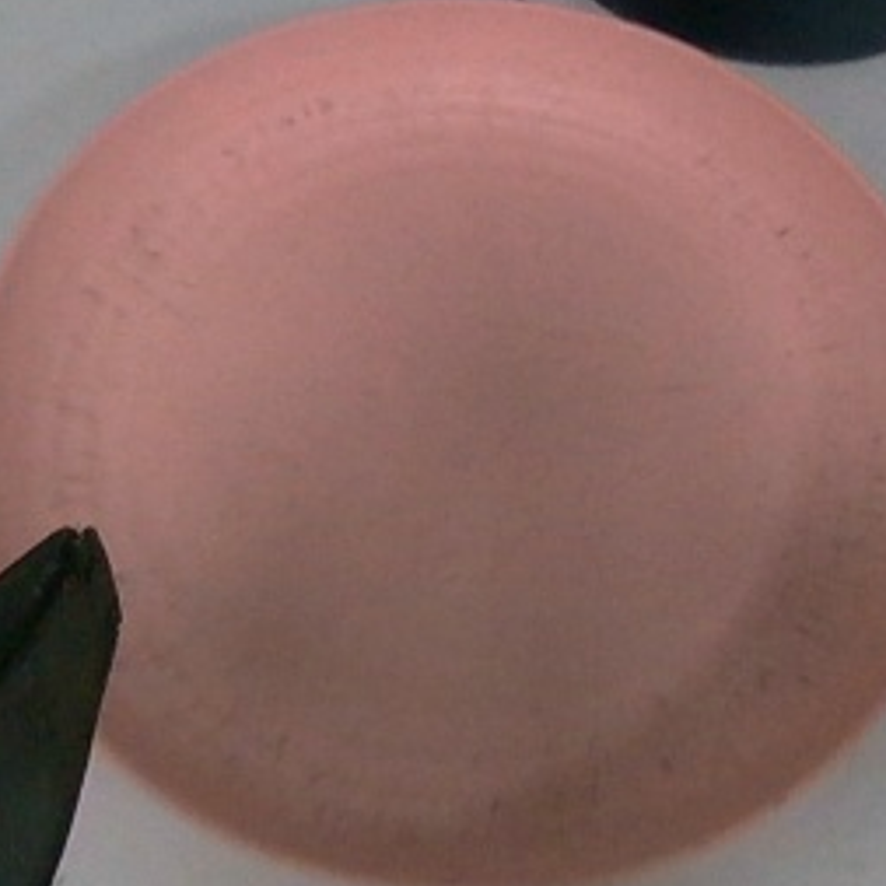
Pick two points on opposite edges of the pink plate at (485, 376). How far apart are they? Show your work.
Physical span ≈ 21.8 cm
Edge pixels: (228, 46), (723, 831)
Span in pixels = √((723 − 228)² + (831 − 46)²) = 928 px
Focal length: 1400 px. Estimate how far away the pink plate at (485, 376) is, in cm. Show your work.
Depth = focal length × physical span ÷ span in pixels = 1400 × 21.8 ÷ 928 = 32.9 cm
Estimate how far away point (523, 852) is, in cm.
26.7
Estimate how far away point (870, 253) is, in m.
0.348
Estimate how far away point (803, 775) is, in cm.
26.6
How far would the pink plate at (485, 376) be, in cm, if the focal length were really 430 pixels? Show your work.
Depth = focal length × physical span ÷ span in pixels = 430 × 21.8 ÷ 928 = 10.1 cm
